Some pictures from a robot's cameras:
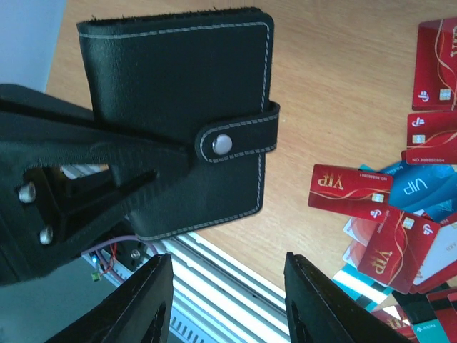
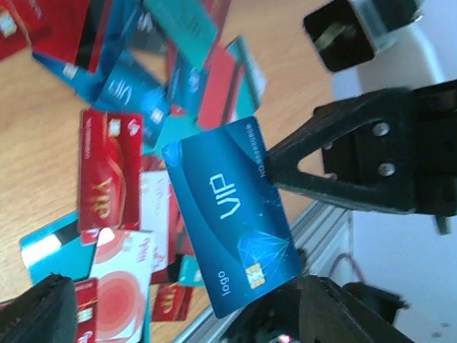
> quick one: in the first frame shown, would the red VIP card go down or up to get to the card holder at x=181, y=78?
up
